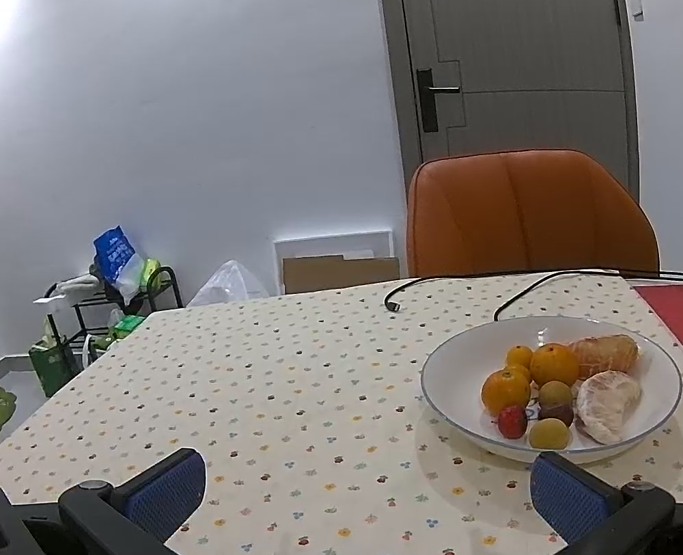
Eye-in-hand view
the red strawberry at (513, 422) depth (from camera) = 34.2 centimetres.
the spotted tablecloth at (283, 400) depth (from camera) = 46.3 centimetres.
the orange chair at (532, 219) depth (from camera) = 85.2 centimetres.
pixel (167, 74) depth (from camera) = 188.0 centimetres.
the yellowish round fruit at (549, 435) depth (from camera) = 31.4 centimetres.
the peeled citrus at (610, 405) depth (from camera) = 33.6 centimetres.
